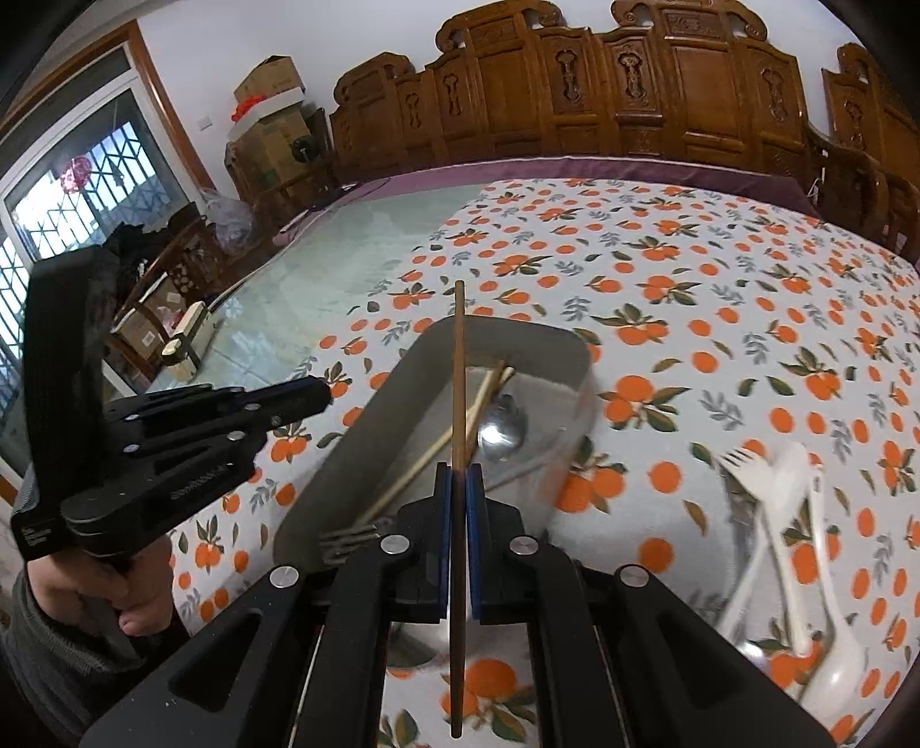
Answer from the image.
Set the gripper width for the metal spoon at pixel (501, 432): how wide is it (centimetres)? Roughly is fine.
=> 3
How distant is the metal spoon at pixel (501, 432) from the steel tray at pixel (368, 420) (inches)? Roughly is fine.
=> 3
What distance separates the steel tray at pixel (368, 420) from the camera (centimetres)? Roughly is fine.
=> 22
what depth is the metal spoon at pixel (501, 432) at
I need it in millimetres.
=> 222
